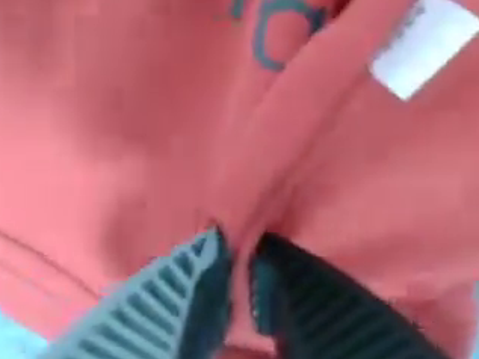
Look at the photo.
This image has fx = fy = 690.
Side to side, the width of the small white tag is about 0.5 in.
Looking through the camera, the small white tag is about 5.7 in away.
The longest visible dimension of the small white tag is 0.9 in.
